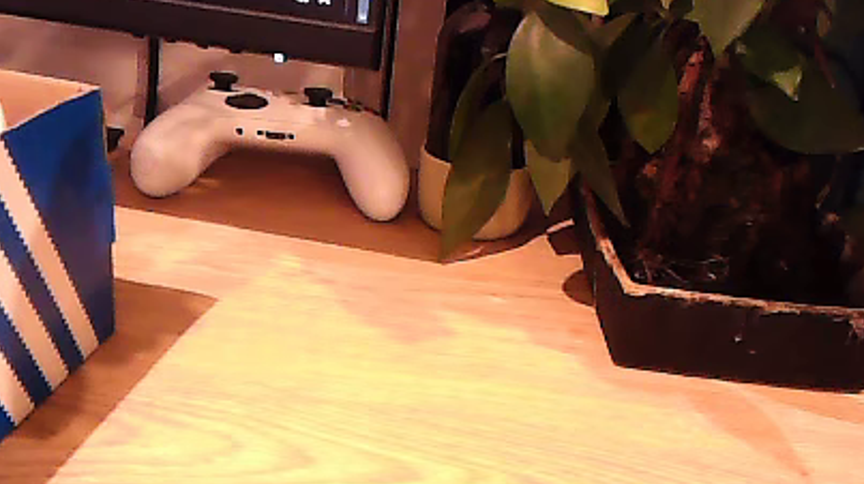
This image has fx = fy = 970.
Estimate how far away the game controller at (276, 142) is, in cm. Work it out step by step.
Real size: about 14.8 cm
Edges: (145, 129), (403, 156)
Apparent size = sqrt((403 - 145)^2 + (156 - 129)^2) = 259 px
Distance = focal length * real size / apparent size = 970 * 14.8 / 259 = 55.4 cm
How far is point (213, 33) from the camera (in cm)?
43.4
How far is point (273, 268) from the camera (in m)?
0.499
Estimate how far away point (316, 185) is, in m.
0.601
